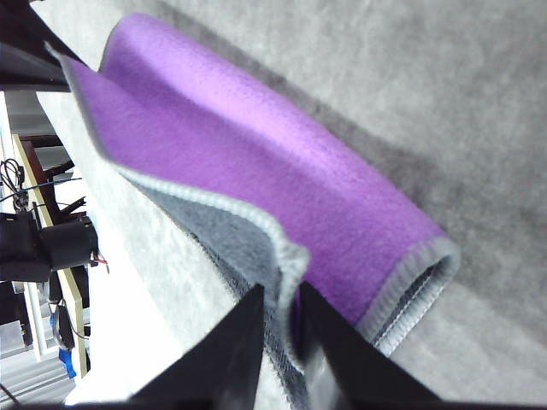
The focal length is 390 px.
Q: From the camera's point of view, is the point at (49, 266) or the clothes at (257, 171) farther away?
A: The point at (49, 266), by depth.
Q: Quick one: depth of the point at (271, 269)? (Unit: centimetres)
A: Approximately 12.6 cm.
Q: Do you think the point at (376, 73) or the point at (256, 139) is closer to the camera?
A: The point at (376, 73).
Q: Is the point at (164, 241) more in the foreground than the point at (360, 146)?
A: No.
